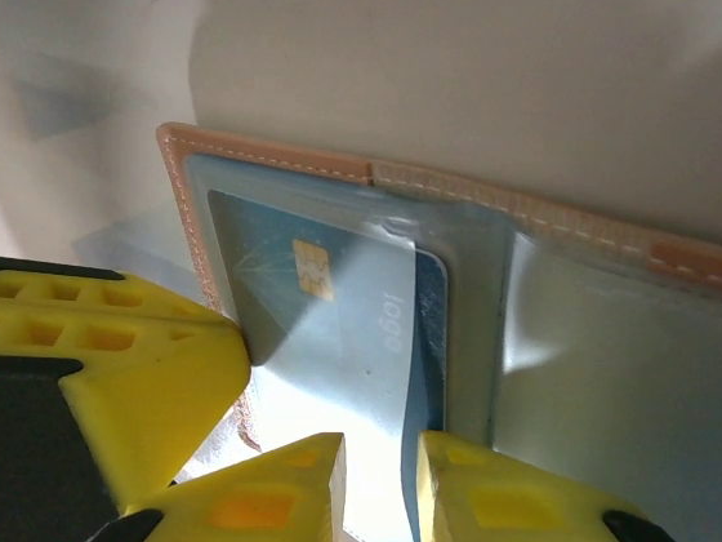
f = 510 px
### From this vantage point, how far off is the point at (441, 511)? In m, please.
0.064 m

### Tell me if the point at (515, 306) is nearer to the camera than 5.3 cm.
nope

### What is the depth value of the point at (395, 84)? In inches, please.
2.9 in

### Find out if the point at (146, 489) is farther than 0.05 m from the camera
yep

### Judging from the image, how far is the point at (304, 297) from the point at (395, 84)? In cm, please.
4.2 cm

